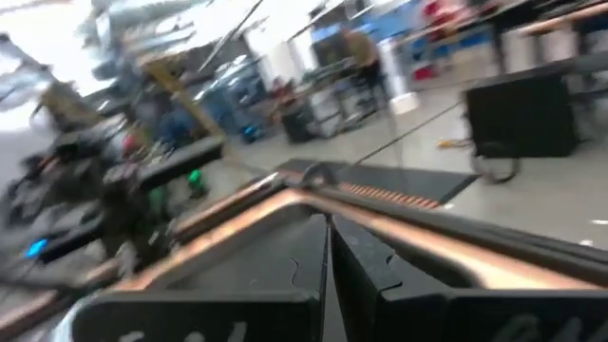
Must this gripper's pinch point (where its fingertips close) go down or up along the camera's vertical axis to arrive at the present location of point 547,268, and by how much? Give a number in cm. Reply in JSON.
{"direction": "down", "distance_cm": 7.5}

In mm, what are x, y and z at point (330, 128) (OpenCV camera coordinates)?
(437, -670, 4779)

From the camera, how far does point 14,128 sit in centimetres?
445.5

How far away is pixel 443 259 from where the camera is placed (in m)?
0.36

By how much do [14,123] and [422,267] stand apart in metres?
6.01

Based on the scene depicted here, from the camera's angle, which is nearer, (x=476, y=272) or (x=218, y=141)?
(x=476, y=272)

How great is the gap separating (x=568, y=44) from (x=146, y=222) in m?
2.75

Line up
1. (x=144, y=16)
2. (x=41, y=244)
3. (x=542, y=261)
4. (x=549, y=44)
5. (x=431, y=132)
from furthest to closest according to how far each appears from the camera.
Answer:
(x=144, y=16) → (x=431, y=132) → (x=549, y=44) → (x=41, y=244) → (x=542, y=261)

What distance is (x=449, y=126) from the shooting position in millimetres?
3255

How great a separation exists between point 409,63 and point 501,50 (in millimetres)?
2468

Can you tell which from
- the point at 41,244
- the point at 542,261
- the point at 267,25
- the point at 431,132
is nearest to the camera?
the point at 542,261

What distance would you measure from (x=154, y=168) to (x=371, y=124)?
12.542 feet

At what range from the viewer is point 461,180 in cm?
216.8

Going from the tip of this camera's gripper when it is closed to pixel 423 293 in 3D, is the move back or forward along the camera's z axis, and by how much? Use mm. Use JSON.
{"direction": "back", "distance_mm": 52}

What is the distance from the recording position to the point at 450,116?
11.710ft

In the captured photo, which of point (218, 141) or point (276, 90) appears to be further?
point (276, 90)

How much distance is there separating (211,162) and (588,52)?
2448mm

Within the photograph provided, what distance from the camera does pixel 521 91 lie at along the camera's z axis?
6.252ft

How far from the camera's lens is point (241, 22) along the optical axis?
4.94 m

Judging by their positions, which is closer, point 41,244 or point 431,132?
point 41,244

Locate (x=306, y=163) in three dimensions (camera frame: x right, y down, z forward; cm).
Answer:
(5.7, -10.4, 395.6)

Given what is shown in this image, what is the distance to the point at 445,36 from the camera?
468.0 cm

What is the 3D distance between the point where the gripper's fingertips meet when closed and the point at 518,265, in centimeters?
30.4

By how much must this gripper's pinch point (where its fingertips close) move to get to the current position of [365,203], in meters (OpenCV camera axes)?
(0.099, 0.036, 0.424)

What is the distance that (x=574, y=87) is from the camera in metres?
1.91

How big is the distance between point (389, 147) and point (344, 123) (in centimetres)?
150.5

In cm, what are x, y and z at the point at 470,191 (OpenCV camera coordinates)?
(111.1, 12.8, 201.3)
